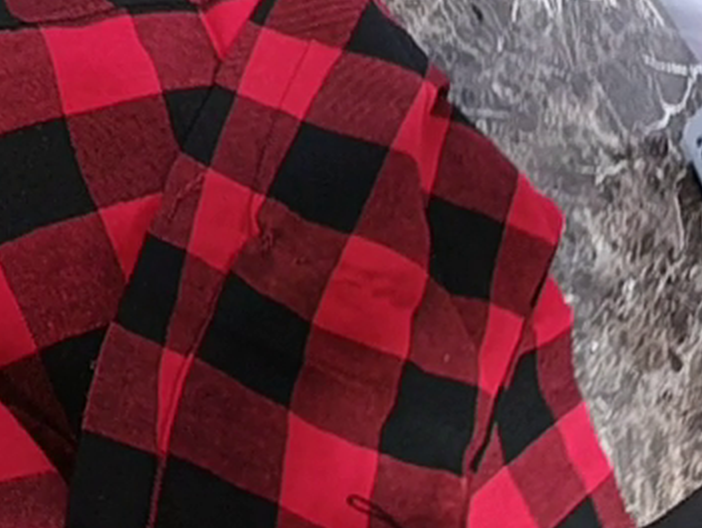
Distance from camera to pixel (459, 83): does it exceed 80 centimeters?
no
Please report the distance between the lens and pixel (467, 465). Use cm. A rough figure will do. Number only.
26
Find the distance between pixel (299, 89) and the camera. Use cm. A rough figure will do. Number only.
28
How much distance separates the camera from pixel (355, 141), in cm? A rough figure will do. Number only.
28
